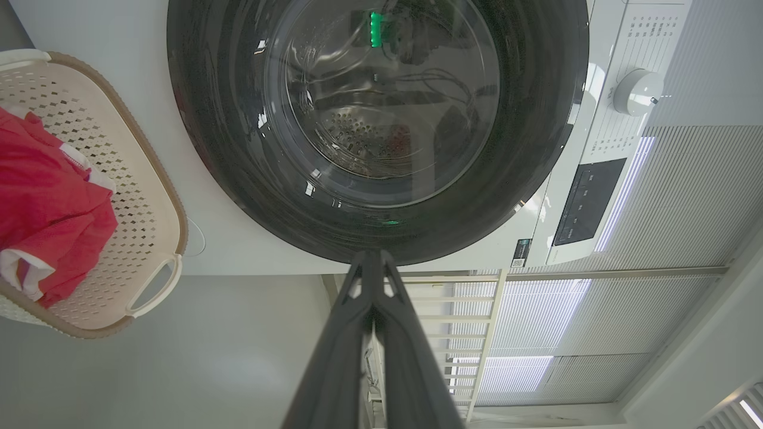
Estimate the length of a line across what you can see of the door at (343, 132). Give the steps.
Real span ≈ 47.7 cm
Opposite edges: (188, 132), (569, 132)
Apparent span = 569 − 188 = 381 px
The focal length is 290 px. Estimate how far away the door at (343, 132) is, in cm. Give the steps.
Distance from the camera = focal length × real span ÷ apparent span = 290 × 47.7 ÷ 381 = 36.3 cm
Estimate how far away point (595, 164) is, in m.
0.42
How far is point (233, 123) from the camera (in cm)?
36.6
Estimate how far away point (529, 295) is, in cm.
200.2
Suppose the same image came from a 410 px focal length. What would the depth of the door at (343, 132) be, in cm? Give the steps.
Distance from the camera = focal length × real span ÷ apparent span = 410 × 47.7 ÷ 381 = 51.3 cm
